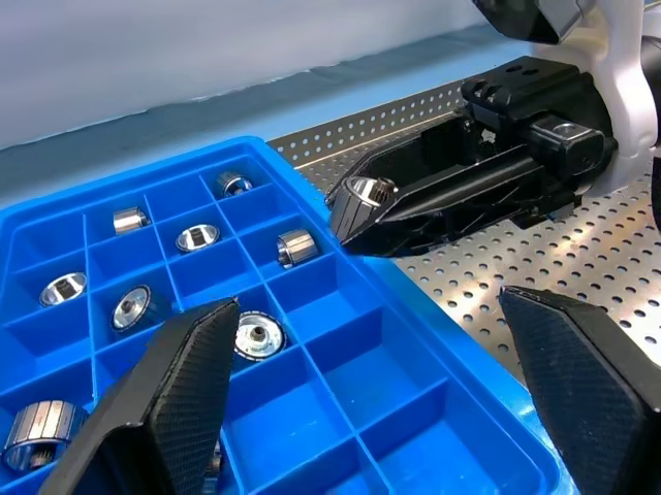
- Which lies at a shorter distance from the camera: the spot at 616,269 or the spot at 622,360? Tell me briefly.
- Should be the spot at 622,360.
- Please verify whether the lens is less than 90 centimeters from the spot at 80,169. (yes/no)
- Yes
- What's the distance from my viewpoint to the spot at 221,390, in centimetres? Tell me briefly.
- About 8.8 centimeters.
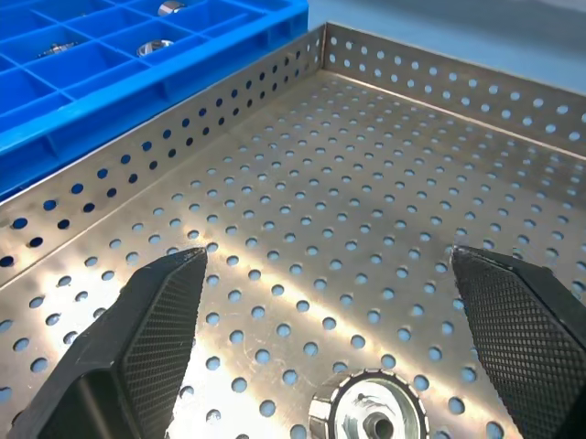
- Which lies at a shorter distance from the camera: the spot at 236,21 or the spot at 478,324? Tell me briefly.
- Should be the spot at 478,324.
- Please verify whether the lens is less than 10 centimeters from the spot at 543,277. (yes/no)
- Yes
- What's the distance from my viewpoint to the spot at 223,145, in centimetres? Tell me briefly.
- About 27.9 centimeters.
